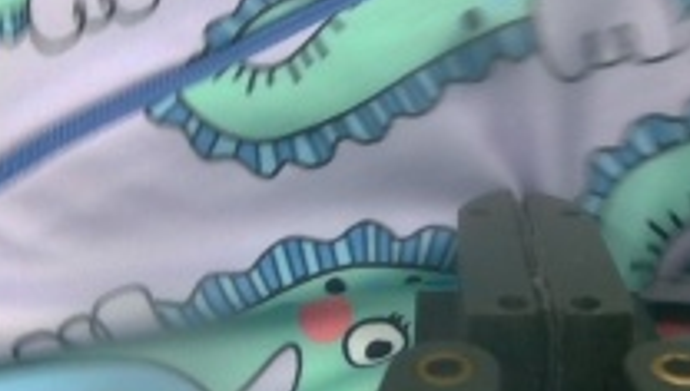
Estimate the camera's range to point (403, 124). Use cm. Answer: 10.3 cm.
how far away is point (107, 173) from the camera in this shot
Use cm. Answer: 11.0 cm.
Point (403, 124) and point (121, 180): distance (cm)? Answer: 4.1 cm.
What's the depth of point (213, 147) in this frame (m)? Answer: 0.108 m.
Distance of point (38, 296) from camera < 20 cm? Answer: Yes.
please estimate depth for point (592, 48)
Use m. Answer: 0.103 m.
